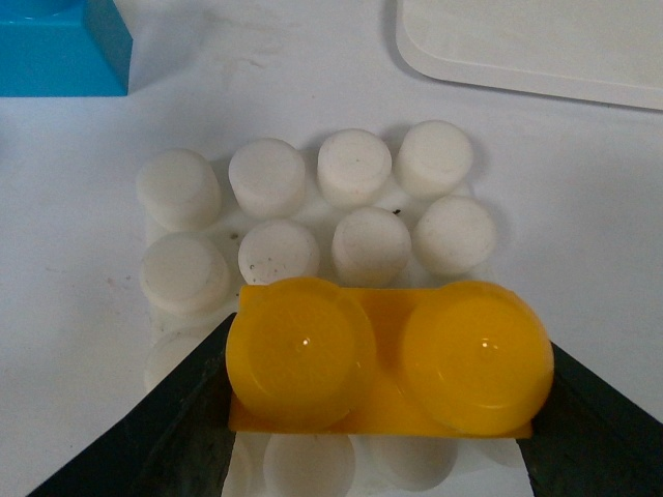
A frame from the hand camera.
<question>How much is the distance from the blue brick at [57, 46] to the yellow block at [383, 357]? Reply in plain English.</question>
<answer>156 millimetres or so.</answer>
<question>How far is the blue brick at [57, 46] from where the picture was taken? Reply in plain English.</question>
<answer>I'd estimate 145 millimetres.</answer>
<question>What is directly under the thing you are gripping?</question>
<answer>A white studded piece</answer>
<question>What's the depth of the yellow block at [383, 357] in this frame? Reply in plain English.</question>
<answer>Estimated at 82 millimetres.</answer>
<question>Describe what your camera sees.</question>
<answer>A yellow-orange toy brick with two round studs is held between two dark gripper fingers above a white studded piece on a pale surface, with part of a blue block and the corner of a flat white object at the top.</answer>
